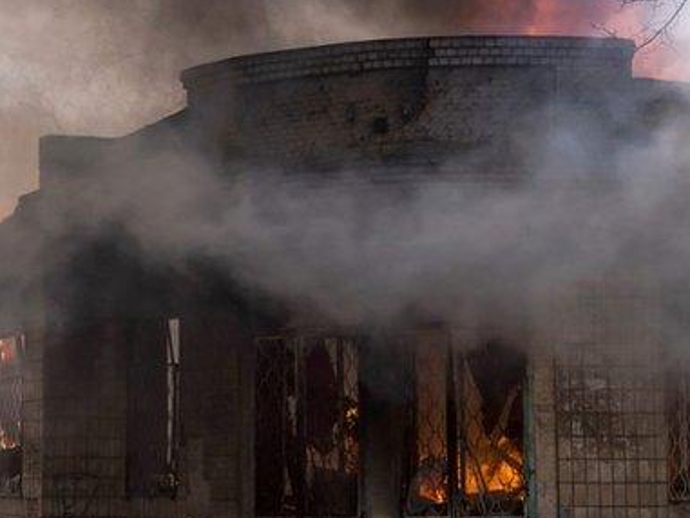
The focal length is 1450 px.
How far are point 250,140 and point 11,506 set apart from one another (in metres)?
5.79

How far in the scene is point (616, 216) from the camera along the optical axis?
43.7ft

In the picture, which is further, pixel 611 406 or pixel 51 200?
pixel 51 200

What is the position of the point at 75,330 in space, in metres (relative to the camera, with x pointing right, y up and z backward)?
(-2.98, -0.79, -16.47)

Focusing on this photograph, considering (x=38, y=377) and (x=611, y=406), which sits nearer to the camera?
(x=611, y=406)

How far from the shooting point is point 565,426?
1334 cm

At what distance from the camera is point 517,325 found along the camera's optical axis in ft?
44.6

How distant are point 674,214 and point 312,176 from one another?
11.1 ft

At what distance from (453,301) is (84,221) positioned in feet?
13.8

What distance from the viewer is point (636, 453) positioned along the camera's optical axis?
13313 millimetres

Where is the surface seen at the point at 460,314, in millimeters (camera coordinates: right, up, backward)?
(1097, -521, -13691)

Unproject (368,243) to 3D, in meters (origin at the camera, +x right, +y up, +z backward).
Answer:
(0.23, 0.15, -13.64)

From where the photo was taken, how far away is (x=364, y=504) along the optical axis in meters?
13.7

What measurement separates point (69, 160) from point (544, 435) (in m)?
6.13

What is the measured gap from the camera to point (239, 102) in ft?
48.5

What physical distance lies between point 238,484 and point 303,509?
0.80 meters

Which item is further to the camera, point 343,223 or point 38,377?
point 38,377

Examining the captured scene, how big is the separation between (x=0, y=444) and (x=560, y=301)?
838 centimetres

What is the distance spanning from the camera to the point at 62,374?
1641 centimetres

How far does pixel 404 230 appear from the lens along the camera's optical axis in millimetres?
13488

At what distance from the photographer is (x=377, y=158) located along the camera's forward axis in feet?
45.3
